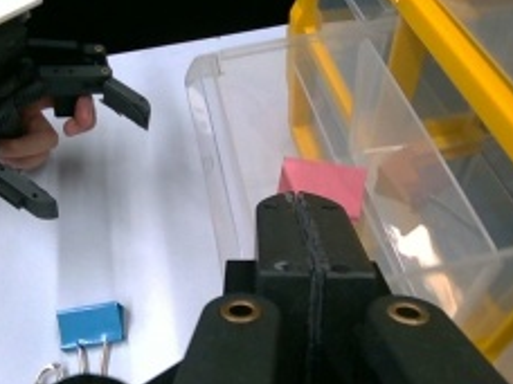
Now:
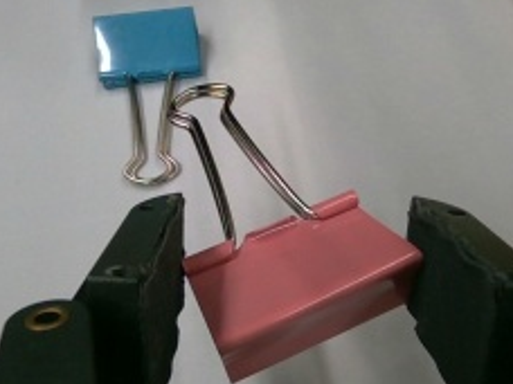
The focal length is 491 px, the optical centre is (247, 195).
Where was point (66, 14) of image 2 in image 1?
[41, 290]
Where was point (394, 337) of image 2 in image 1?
out of view
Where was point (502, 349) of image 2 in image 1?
on the gripper
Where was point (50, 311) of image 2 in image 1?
on the gripper
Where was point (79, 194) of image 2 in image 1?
out of view
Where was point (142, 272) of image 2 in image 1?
on the gripper
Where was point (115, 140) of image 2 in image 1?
out of view
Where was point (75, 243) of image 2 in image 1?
out of view
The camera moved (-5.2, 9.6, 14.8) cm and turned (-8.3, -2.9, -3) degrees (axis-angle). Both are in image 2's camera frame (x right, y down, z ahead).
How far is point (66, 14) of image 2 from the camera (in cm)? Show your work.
In image 1: (41, 290)
Lens distortion: small
With the camera's turn undone = (41, 290) rotated by (8.3, 2.9, 3) degrees = (70, 207)
Parallax in y = 207 − 14 = 193 px
Pixels from centre = 207 − 195 = 12 px
Depth = (focal length × move down − pixels from centre × move ahead) ÷ parallax = (491 × 9.6 − 12 × 14.8) ÷ 193 = (4713.6 − 177.6) ÷ 193 = 4536 ÷ 193 = 23.5 cm
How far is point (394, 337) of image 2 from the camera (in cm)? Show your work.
In image 1: out of view, so can't triangulate
Estimated depth ≈ 14.6 cm
